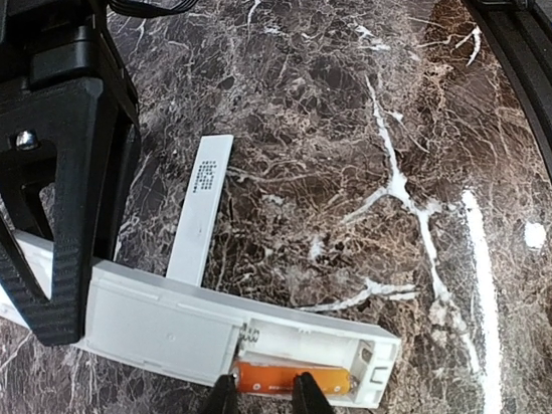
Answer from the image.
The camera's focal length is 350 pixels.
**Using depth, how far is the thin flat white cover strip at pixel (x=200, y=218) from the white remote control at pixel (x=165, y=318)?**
Approximately 0.149 meters.

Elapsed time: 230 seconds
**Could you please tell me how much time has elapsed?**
The elapsed time is 230 seconds.

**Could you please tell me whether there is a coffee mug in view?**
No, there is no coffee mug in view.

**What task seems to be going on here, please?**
Inserting or removing a battery

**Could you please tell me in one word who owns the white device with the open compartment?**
Unknown

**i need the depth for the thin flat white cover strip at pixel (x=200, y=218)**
I'd say 0.243 meters.

